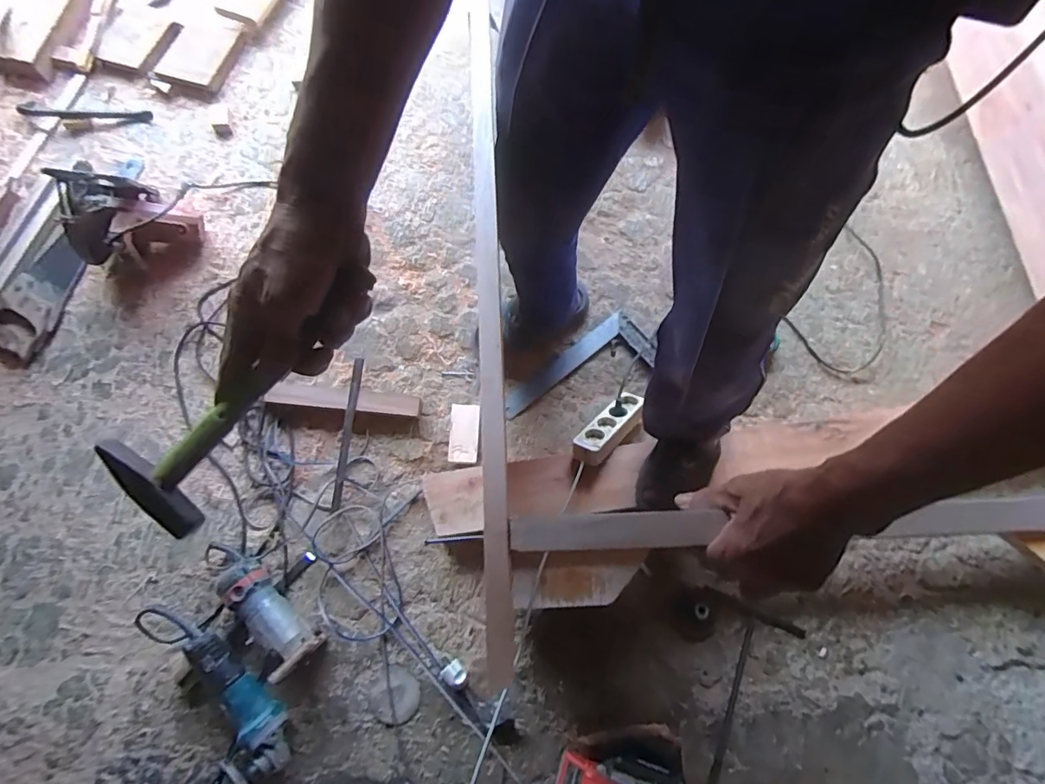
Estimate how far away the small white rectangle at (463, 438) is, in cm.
103.0
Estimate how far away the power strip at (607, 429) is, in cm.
99.0
